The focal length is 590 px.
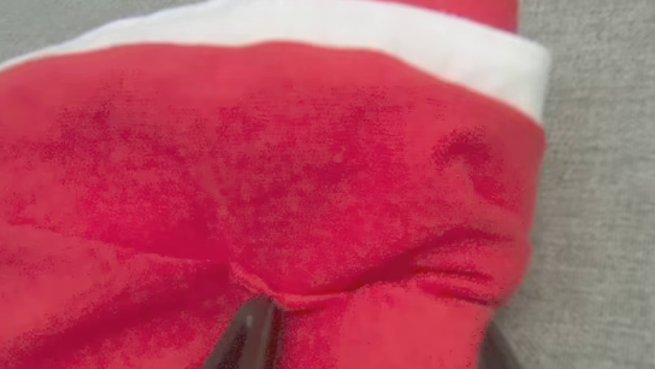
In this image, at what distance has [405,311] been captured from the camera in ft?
0.310

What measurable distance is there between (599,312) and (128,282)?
80mm

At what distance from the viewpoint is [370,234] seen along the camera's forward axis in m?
0.097

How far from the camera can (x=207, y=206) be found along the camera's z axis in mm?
103

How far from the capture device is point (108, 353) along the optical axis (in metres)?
0.104

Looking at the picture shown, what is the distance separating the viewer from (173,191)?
10.4 centimetres

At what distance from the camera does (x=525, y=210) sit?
0.096 m

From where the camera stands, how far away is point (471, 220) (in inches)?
3.65

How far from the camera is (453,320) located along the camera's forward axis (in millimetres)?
92

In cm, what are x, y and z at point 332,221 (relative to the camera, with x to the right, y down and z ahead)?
(0.1, 0.6, 9.9)

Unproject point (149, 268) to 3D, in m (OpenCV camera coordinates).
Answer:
(-0.032, 0.015, 0.105)

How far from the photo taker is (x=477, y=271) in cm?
9.4

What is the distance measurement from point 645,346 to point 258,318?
0.062 m

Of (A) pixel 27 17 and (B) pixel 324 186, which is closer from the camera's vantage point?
(B) pixel 324 186

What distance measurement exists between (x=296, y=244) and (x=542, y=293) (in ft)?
0.141

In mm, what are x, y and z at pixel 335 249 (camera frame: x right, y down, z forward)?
(1, 11, 99)

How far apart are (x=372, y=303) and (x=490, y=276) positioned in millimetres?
20

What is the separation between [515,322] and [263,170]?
0.049 meters

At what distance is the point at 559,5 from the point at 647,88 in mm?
37
